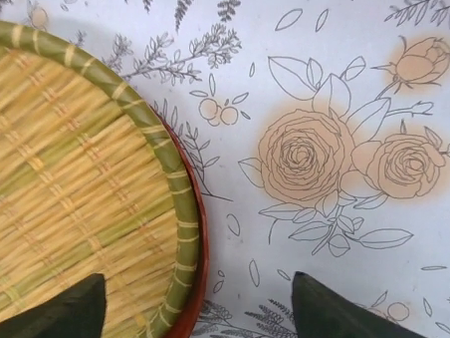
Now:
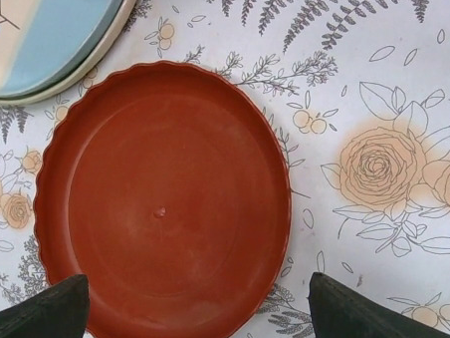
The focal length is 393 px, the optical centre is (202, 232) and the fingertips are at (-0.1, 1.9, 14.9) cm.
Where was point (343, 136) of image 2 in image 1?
[259, 124]
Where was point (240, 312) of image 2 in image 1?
[176, 337]
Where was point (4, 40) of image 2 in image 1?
out of view
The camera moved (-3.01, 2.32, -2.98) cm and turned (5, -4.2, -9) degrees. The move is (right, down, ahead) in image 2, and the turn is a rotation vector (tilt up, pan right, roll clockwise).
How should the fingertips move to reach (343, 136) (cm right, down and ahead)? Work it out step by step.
In image 1: (259, 124)
Lens distortion: small
Without the rotation = (259, 124) rotated by (-5, 4.2, 9) degrees = (301, 171)
Shift in x = 301 - 343 = -42 px
Pixels from centre = 301 - 202 = 99 px
Depth = (focal length * move right - pixels from centre * move ahead) / shift = (393 * (-3.01) - 99 * (-2.98)) / (-42) = (-1182.93 - (-295.02)) / (-42) = -887.91 / (-42) = 21.1 cm
Right of the camera = (x - centre x) * depth / focal length = (343 - 202) * 21.1 / 393 = 7.6 cm
Down from the camera = (y - centre y) * depth / focal length = (136 - 232) * 21.1 / 393 = -5.2 cm
Offset = (right, down, depth) - fingertips = (7.6, -5.2, 21.1) - (-0.1, 1.9, 14.9) = (7.7, -7.1, 6.2) cm
Between the fingers? no
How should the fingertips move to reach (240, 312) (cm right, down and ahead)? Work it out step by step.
In image 1: (176, 337)
Lens distortion: small
Without the rotation = (176, 337) rotated by (-5, 4.2, 9) degrees = (185, 371)
Shift in y = 371 - 312 = 59 px
Pixels from centre = 371 - 232 = 139 px
Depth = (focal length * move down - pixels from centre * move ahead) / shift = (393 * 2.32 - 139 * (-2.98)) / 59 = (911.76 - (-414.22)) / 59 = 1325.98 / 59 = 22.5 cm
Right of the camera = (x - centre x) * depth / focal length = (240 - 202) * 22.5 / 393 = 2.2 cm
Down from the camera = (y - centre y) * depth / focal length = (312 - 232) * 22.5 / 393 = 4.6 cm
Offset = (right, down, depth) - fingertips = (2.2, 4.6, 22.5) - (-0.1, 1.9, 14.9) = (2.3, 2.7, 7.6) cm
Between the fingers? no
